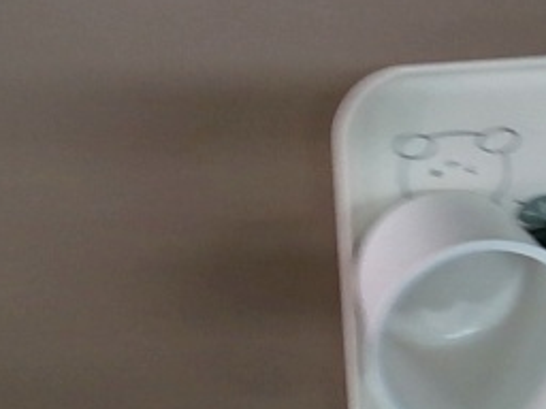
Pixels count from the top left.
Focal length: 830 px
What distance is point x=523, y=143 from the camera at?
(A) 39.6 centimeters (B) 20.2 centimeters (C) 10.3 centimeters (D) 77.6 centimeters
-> A
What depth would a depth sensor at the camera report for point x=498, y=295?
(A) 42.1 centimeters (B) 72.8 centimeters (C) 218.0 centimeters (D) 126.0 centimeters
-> A
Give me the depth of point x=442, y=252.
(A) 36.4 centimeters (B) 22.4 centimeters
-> A
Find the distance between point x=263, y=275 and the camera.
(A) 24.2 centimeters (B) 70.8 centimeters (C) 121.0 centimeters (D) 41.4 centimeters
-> D
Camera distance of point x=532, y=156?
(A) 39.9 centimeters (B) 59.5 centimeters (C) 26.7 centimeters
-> A
